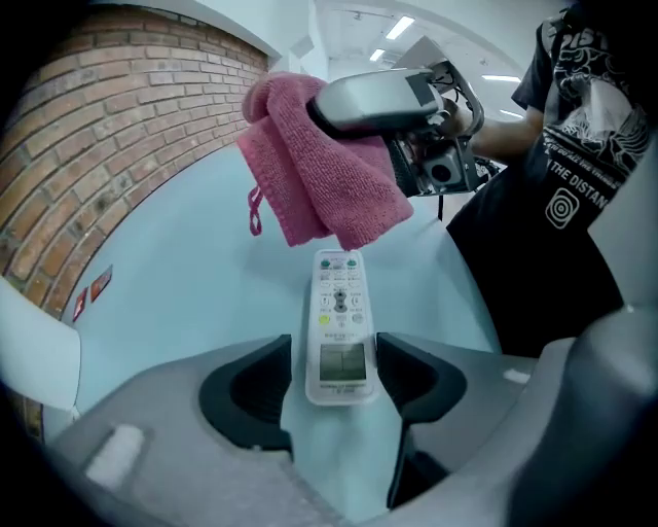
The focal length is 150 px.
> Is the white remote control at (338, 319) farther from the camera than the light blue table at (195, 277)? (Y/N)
N
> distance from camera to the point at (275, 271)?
around 15.7 cm
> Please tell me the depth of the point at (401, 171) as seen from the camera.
around 12.6 cm
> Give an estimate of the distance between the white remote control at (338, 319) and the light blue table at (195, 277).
around 17.5 cm
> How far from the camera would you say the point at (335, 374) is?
around 6.0 cm
